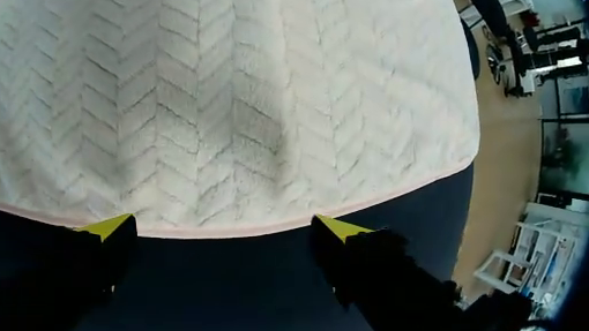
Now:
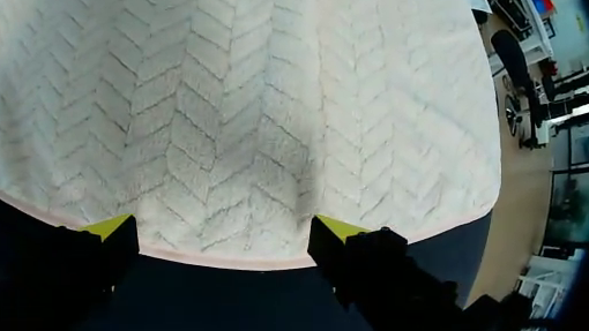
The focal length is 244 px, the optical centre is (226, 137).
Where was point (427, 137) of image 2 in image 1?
[397, 99]
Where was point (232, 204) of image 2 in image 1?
[220, 181]
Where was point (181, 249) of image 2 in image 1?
[181, 226]
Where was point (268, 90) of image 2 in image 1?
[238, 75]
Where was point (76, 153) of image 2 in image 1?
[74, 158]
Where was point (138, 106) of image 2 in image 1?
[123, 106]
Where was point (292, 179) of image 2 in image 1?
[269, 152]
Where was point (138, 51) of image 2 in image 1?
[114, 54]
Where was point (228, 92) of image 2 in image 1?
[202, 81]
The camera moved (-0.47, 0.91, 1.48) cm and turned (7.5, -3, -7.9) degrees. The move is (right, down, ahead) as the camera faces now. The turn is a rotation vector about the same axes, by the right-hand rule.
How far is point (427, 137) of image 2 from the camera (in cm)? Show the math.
In image 1: (397, 99)
Lens distortion: too large to triangulate
Depth by eye ≈ 13.0 cm
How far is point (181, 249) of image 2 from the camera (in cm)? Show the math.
In image 1: (181, 226)
Lens distortion: too large to triangulate
Depth by eye ≈ 12.6 cm
